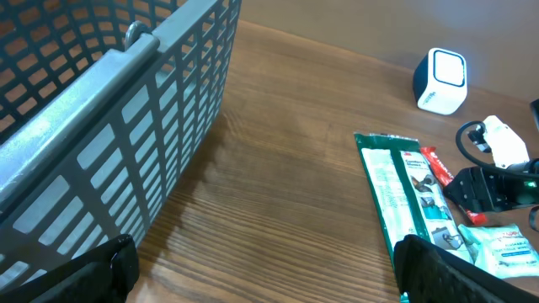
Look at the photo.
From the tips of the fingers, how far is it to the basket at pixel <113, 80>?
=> ~10.8 cm
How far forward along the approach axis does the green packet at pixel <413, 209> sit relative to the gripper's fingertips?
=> ~27.5 cm
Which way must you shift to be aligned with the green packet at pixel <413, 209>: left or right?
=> right
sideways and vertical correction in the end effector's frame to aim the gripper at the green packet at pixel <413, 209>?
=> 22.5 cm right / 19.8 cm down
